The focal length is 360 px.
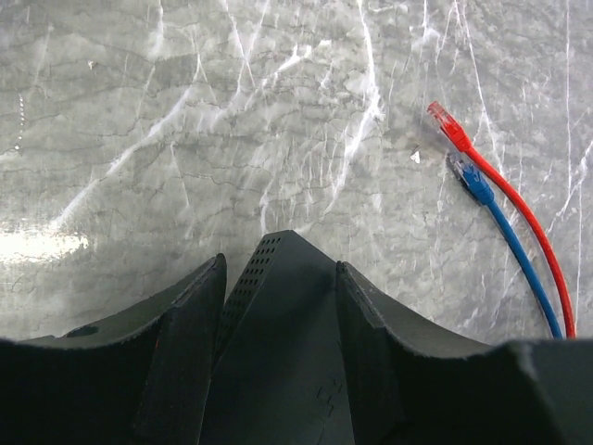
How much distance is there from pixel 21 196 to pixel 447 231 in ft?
0.734

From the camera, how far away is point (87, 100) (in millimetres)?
139

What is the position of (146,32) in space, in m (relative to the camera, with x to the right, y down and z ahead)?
(-0.064, -0.082, 0.154)

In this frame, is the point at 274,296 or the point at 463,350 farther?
the point at 274,296

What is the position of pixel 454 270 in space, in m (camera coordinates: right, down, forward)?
(0.103, 0.029, 0.233)

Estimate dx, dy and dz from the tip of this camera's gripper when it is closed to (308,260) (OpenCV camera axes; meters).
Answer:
(0.011, -0.003, 0.002)

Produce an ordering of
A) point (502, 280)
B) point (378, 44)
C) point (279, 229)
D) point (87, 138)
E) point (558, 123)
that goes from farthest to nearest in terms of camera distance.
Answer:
point (558, 123), point (502, 280), point (378, 44), point (279, 229), point (87, 138)

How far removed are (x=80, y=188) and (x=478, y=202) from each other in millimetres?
242

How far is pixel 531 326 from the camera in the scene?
0.882ft

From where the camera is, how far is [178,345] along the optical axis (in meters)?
0.089

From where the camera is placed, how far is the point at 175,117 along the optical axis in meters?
0.156

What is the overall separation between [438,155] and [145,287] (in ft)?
0.643

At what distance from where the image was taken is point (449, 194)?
0.240 metres

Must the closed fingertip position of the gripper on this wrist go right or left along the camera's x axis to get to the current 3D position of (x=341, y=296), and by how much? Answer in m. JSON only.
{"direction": "right", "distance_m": 0.023}

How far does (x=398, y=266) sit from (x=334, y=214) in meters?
0.052

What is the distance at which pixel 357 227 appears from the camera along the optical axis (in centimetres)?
19.8

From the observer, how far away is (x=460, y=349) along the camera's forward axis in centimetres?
6.5

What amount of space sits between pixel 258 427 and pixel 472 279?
0.172 m

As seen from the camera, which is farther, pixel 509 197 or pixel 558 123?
pixel 558 123

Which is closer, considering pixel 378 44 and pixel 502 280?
pixel 378 44

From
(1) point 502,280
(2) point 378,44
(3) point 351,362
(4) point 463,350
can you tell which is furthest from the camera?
(1) point 502,280

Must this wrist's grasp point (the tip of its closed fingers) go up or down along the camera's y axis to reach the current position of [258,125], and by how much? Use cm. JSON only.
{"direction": "up", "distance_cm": 6.6}

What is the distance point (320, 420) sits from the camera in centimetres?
15.2

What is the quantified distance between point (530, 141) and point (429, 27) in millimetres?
133

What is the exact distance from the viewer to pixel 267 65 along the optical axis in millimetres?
182

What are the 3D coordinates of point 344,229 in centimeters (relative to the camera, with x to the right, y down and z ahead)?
(2.6, 0.2, 19.3)

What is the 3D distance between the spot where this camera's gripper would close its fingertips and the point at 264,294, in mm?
14
